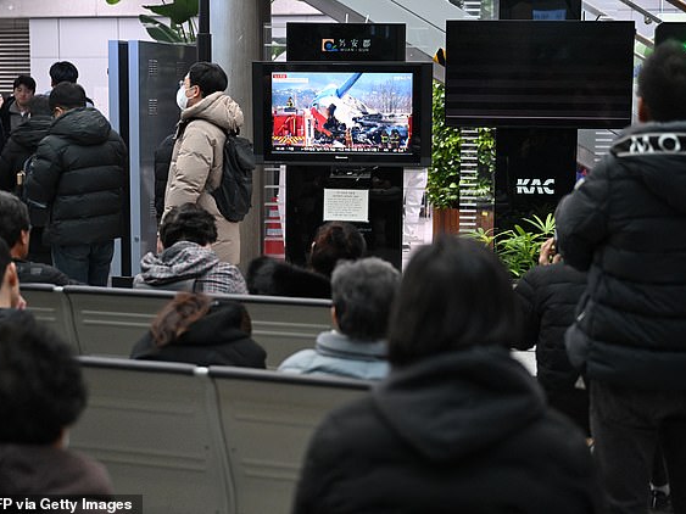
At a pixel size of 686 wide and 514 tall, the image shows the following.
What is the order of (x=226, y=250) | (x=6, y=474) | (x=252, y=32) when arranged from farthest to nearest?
(x=252, y=32) → (x=226, y=250) → (x=6, y=474)

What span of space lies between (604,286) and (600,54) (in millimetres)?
7683

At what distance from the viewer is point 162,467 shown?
22.7ft

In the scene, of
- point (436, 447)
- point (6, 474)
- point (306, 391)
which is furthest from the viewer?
point (306, 391)

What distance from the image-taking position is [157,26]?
76.6ft

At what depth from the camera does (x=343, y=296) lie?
6.06 metres

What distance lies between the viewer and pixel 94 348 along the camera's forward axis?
354 inches

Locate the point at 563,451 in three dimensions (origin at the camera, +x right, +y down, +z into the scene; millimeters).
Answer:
(344, 303, 3479)

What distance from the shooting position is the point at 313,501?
3.58 metres

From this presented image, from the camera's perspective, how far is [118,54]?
16209 mm

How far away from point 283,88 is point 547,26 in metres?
1.80

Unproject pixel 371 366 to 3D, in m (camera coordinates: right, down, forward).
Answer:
(0.08, 0.30, 6.17)

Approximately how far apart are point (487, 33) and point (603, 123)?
0.92 metres

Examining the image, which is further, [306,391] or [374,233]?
[374,233]

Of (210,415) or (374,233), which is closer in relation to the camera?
(210,415)

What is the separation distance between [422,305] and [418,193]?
16162mm

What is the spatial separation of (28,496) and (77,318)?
5021 millimetres

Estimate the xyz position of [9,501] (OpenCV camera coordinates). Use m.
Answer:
(-0.59, 0.43, 3.97)

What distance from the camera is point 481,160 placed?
15.1m

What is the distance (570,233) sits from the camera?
6377 mm

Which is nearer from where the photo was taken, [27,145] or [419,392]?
[419,392]

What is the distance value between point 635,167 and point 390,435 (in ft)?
9.69

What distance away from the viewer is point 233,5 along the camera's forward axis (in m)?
18.0
